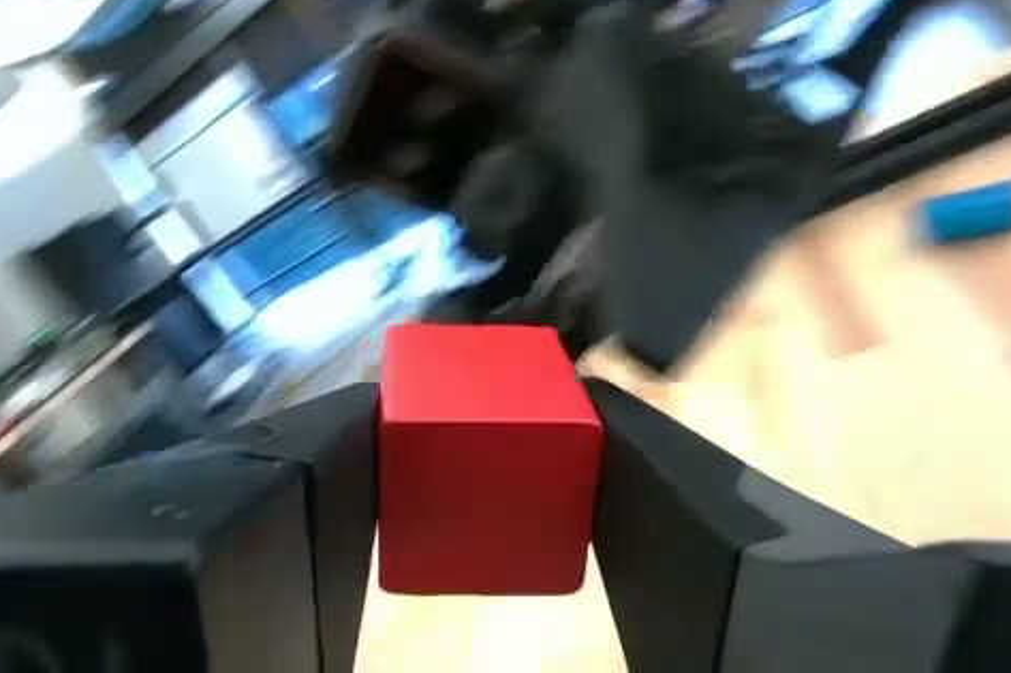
> Planning a pinch grasp on the red block: how wide is it?
About 2.8 cm
> What's the overall length of the red block?
About 4.0 cm
> Quick one: the red block or the blue cylinder, which is farther out from the camera?
The blue cylinder
